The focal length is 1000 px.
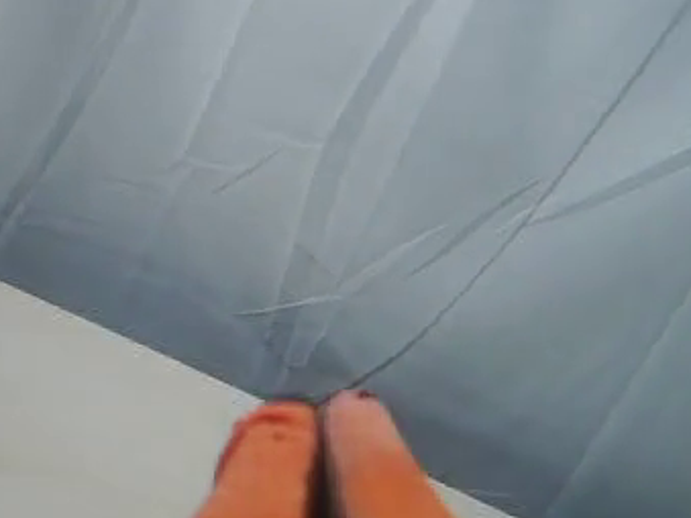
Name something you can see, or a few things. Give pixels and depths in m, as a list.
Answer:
- white curtain (518, 60): 0.735 m

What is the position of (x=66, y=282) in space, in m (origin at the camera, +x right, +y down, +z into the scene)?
(-0.218, 0.018, 0.779)

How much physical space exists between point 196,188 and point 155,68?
0.319 feet

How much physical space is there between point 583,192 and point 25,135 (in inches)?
16.67

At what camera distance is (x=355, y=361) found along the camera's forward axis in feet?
2.699

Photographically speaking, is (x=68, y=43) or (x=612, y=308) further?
(x=612, y=308)

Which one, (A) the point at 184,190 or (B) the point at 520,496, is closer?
(A) the point at 184,190

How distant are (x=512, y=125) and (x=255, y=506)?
688 mm

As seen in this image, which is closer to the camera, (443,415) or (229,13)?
(229,13)

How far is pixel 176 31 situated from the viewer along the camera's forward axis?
0.723m

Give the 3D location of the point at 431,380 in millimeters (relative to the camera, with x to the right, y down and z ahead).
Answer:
(69, 98, 828)

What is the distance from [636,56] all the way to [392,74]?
0.179 meters

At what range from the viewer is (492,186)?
77.1 cm

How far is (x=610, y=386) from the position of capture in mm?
830

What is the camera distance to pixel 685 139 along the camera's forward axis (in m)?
0.762

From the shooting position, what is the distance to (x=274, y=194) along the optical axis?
771 mm

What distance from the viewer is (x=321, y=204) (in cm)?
77.5

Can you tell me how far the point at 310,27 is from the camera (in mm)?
725
